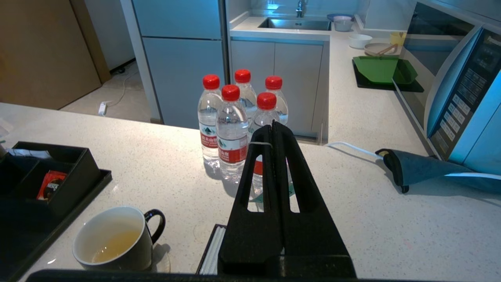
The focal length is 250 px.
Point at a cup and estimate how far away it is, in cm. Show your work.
Pixel: (114, 242)
Endpoints: (75, 237), (157, 239)
Apparent size = sqrt((157 - 75)**2 + (239 - 237)**2) = 82 px
True size ~ 11.3 cm
Depth = focal length * true size / apparent size = 250 * 11.3 / 82 = 34.5 cm
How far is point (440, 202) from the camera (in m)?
0.467
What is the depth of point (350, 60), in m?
1.103
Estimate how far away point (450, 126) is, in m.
0.488
